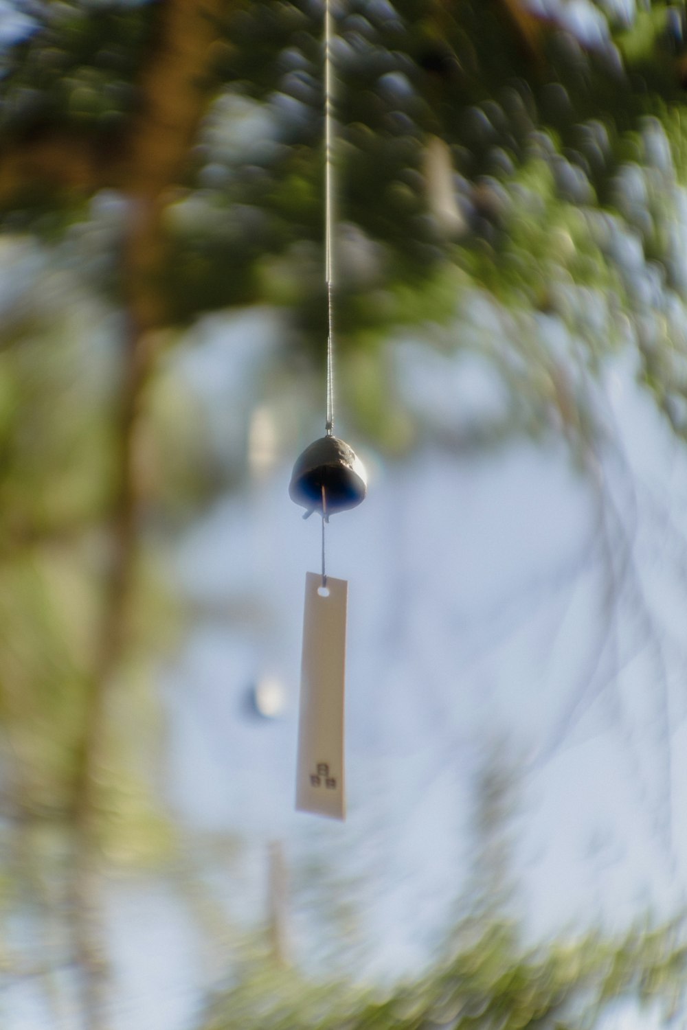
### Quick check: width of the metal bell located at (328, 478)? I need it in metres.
0.060 metres

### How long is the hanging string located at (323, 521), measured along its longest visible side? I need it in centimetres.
8.5 centimetres

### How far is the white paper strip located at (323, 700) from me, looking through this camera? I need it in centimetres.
108.4 centimetres

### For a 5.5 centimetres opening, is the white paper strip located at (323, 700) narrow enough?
Yes

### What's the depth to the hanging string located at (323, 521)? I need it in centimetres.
121.0 centimetres

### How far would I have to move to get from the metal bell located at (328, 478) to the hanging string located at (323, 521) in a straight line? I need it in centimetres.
4.3 centimetres

